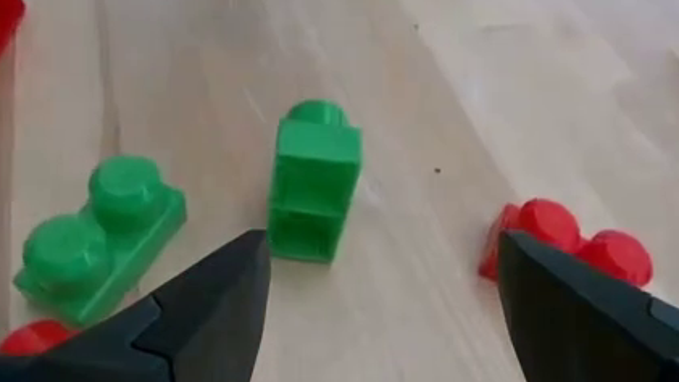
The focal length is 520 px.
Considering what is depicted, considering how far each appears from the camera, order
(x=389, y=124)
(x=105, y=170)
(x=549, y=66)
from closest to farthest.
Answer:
1. (x=105, y=170)
2. (x=389, y=124)
3. (x=549, y=66)

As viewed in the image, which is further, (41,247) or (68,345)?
(41,247)

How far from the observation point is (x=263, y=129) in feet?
0.886

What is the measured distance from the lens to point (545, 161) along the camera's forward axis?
29.0 centimetres

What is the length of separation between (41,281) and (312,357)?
102mm

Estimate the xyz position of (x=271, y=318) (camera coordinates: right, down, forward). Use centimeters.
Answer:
(-2.8, 5.2, 21.7)

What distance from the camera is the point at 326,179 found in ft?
0.642

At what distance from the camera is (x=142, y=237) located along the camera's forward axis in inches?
8.10

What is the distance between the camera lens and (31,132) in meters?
0.246

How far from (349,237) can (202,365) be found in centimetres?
17.5

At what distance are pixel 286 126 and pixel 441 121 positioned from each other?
4.99 inches

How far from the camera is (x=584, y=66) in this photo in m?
0.344

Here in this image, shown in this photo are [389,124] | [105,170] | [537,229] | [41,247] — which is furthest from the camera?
[389,124]

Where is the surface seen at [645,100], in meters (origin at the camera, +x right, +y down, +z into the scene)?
(0.197, -0.058, 0.335)

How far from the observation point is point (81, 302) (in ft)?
0.619

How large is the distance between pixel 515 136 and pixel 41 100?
252 millimetres

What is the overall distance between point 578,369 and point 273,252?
16.3cm

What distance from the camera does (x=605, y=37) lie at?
0.367m

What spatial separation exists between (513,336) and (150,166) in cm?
15.4

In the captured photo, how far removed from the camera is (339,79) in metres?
0.300

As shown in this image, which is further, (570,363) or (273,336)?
(273,336)

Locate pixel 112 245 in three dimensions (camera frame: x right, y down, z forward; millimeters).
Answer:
(-86, 21, 198)

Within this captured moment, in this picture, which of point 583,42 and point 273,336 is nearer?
point 273,336
